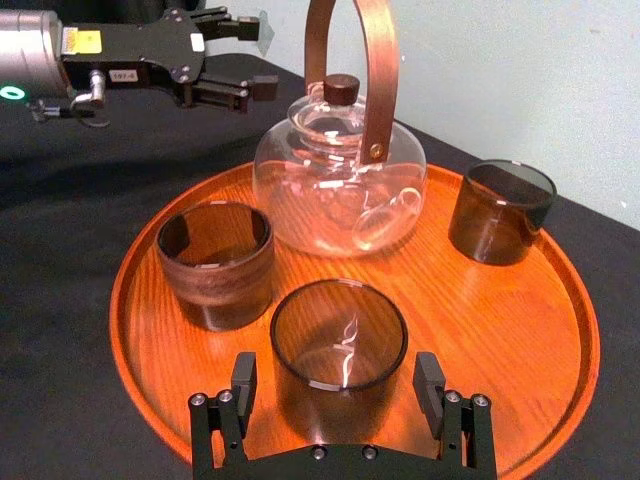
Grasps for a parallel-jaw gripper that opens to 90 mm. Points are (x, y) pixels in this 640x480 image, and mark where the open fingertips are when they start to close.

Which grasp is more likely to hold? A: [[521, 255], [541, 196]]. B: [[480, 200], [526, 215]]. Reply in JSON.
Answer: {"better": "A", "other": "too_narrow"}

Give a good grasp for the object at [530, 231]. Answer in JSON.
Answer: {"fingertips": [[444, 198], [557, 229]]}

